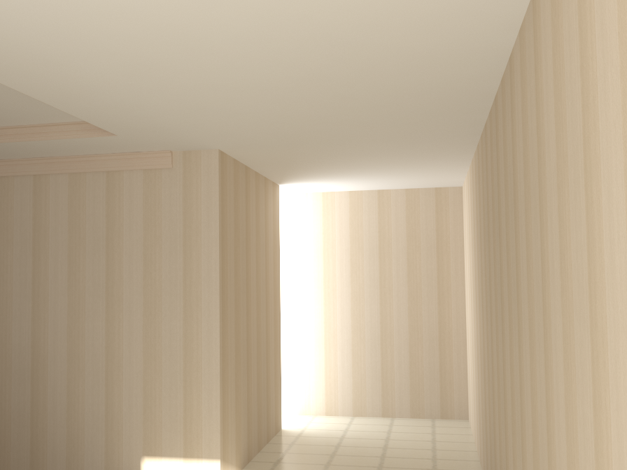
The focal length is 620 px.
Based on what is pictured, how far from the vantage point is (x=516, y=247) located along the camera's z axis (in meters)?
2.66

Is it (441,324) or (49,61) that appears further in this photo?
(441,324)

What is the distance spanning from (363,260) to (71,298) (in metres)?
3.23

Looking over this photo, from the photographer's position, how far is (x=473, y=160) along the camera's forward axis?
5055mm

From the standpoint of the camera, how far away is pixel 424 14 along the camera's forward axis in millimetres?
2294

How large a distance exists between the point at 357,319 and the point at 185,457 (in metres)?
2.83

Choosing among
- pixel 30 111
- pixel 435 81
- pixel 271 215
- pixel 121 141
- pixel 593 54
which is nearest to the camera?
pixel 593 54

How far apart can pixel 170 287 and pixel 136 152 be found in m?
1.05

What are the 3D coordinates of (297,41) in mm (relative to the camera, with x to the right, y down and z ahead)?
(-67, -787, 2536)

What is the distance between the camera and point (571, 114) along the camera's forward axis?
1609mm

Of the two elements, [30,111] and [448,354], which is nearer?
[30,111]

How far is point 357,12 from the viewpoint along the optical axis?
2.27m

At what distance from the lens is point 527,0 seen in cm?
219

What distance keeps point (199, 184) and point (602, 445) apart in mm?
3663

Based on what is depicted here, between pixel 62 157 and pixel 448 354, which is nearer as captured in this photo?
pixel 62 157

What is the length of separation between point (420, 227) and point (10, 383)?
13.9ft

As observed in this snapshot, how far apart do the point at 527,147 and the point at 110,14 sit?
160 cm

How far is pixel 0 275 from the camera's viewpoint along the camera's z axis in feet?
16.0

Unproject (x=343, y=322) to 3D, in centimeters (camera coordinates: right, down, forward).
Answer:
(33, 98, 688)

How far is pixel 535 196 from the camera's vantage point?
2.17 m

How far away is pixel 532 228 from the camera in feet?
7.35

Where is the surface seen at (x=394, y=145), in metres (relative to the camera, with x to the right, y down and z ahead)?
(0.59, -0.66, 4.56)

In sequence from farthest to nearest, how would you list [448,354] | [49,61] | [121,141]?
[448,354]
[121,141]
[49,61]
